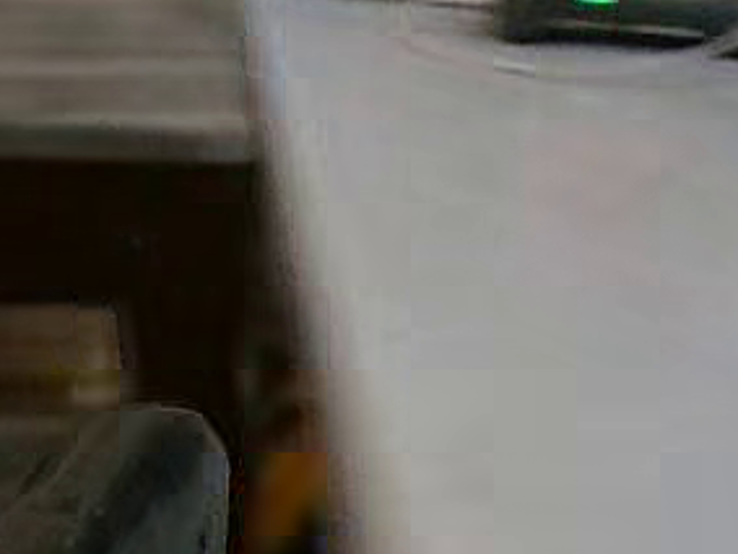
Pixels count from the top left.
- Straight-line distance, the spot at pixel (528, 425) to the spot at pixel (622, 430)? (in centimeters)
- 2.2 cm
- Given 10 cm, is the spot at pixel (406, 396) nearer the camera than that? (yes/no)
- no
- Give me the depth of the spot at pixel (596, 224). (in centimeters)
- 36.0 cm
